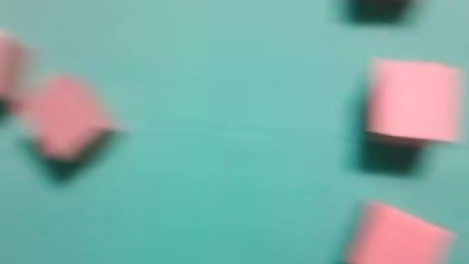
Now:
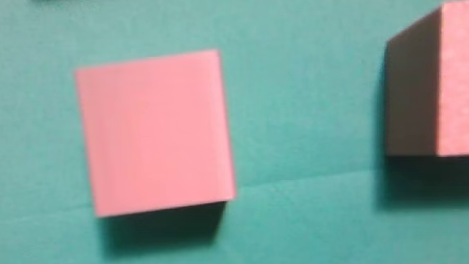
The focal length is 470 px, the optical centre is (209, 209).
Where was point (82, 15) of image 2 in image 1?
[423, 50]
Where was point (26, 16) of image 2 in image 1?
[394, 44]
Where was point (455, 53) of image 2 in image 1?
out of view
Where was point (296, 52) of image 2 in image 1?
out of view
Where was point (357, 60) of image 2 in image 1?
out of view
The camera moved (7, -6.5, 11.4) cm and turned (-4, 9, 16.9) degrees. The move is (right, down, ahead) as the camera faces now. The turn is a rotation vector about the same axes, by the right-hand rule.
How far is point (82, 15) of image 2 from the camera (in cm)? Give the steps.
In image 1: (423, 50)
Lens distortion: small
With the camera's turn undone = (423, 50) rotated by (4, -9, -16.9) degrees = (287, -23)
Parallax in x = 287 − 82 = 205 px
Pixels from centre = 287 − 209 = 78 px
Depth = (focal length × move right − pixels from centre × move ahead) ÷ parallax = (470 × 7 − 78 × 11.4) ÷ 205 = (3290 − 889.2) ÷ 205 = 2400.8 ÷ 205 = 11.7 cm
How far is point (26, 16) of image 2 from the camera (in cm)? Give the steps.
In image 1: (394, 44)
Lens distortion: small
With the camera's turn undone = (394, 44) rotated by (4, -9, -16.9) degrees = (259, -22)
Parallax in x = 259 − 26 = 233 px
Pixels from centre = 259 − 209 = 50 px
Depth = (focal length × move right − pixels from centre × move ahead) ÷ parallax = (470 × 7 − 50 × 11.4) ÷ 233 = (3290 − 570) ÷ 233 = 2720 ÷ 233 = 11.7 cm
